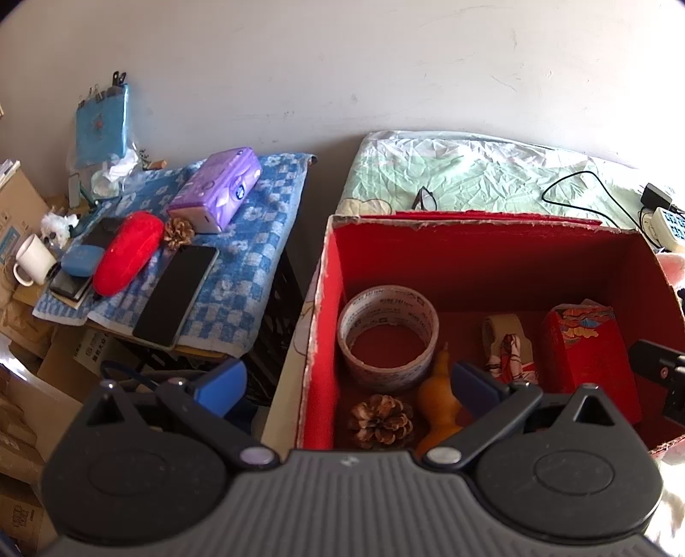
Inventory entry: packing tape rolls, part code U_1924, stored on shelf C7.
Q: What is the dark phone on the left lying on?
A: It is lying on a blue and white checked cloth spread over a small table.
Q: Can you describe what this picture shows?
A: A black two-fingered gripper is in front of an open red box holding a roll of tape, a pine cone, a gourd and a few other things, with a cloth-covered table of assorted items to the left.
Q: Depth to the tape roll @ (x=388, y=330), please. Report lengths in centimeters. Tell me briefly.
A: That's 31.5cm.
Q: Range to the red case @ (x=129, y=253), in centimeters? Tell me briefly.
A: Roughly 38.4cm from the viewpoint.
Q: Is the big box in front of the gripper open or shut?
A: The big box is open, so the things inside it can be seen.
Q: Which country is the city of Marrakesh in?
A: Morocco
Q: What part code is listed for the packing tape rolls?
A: The part code listed is U_1924.
